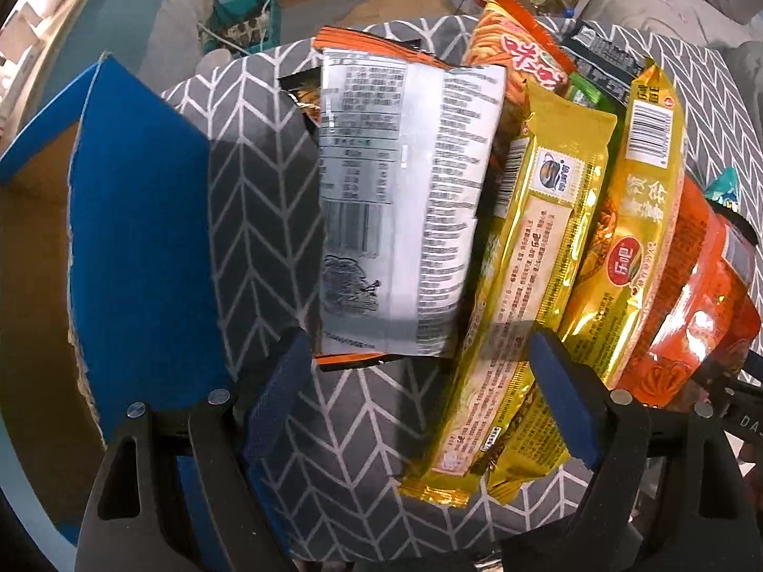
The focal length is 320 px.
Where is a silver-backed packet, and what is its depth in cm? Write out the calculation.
Location: (404, 204)
Edges: (320, 194), (481, 192)
Apparent size = √((481 - 320)² + (194 - 192)²) = 161 px
Physical size ≈ 5.8 cm
Distance from the camera = focal length × physical size / apparent size = 320 × 5.8 / 161 = 11.5 cm
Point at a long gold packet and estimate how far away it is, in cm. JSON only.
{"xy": [525, 288], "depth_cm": 11.1}
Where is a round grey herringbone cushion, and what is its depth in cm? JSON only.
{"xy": [252, 215], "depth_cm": 17.7}
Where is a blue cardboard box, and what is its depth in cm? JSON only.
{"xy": [141, 235], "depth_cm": 10.0}
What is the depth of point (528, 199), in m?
0.106
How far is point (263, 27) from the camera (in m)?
0.828
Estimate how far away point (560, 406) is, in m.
0.079
